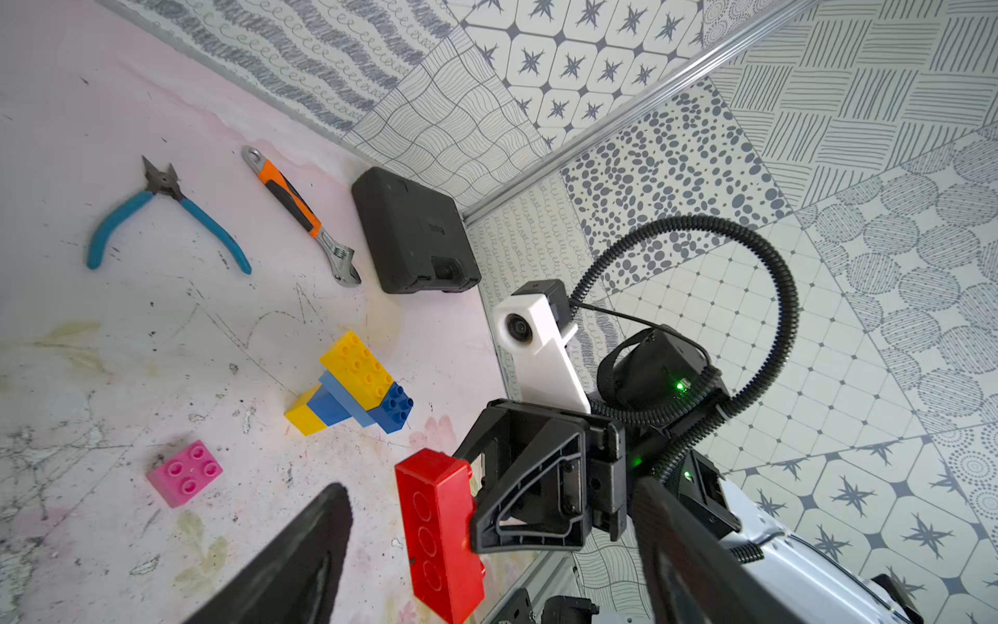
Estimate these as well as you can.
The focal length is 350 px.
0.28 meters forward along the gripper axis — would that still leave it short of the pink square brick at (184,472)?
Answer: No.
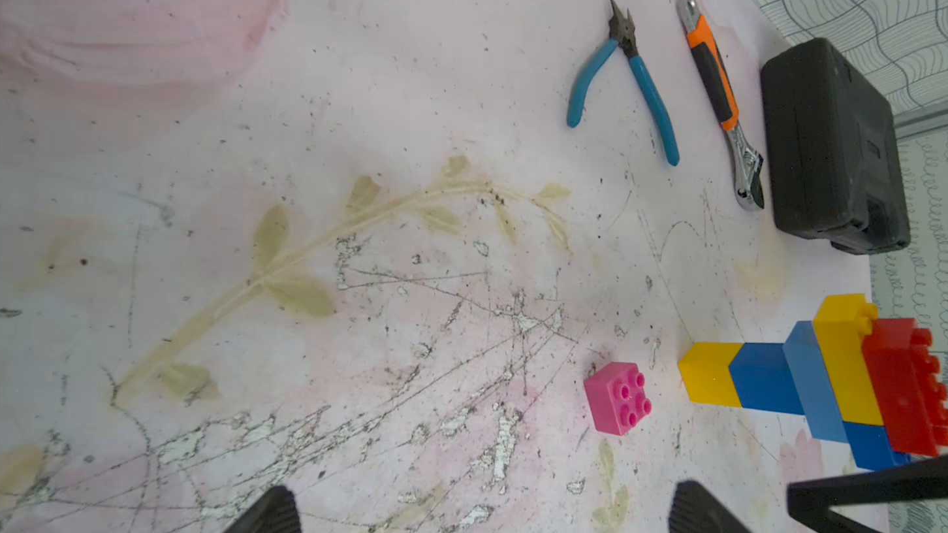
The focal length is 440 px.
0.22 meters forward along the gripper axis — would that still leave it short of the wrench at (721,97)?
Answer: Yes.
